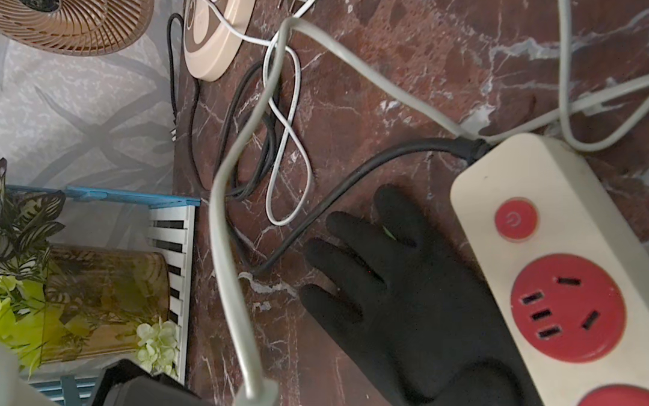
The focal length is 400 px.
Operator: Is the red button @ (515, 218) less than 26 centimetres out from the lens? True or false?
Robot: true
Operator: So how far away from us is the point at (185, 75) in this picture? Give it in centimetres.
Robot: 63.9
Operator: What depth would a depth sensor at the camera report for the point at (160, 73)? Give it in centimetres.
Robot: 72.5
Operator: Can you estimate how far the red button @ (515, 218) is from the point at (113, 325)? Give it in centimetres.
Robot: 55.9
